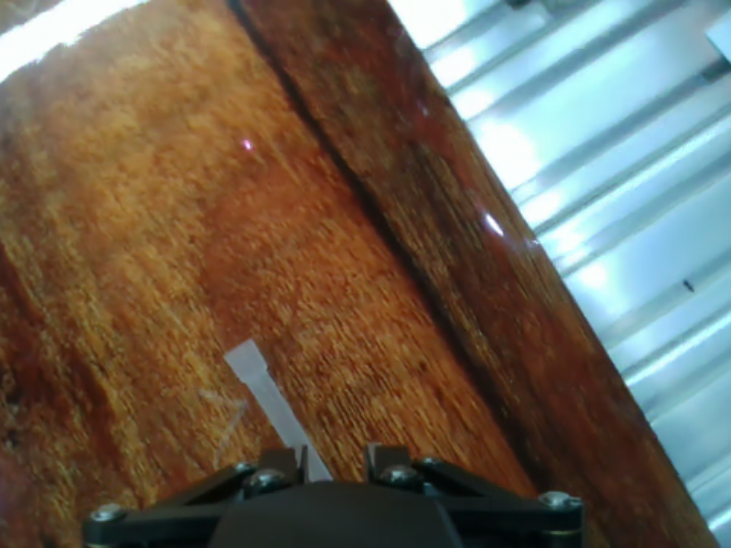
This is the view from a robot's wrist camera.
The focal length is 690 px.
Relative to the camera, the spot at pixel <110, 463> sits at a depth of 31.9 centimetres.
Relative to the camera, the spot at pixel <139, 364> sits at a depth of 32.1 centimetres.
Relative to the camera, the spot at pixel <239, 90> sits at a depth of 32.6 centimetres.
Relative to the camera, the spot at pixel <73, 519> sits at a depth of 31.8 centimetres.
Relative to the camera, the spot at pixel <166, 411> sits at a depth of 32.1 centimetres.
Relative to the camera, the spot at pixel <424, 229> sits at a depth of 33.0 centimetres.
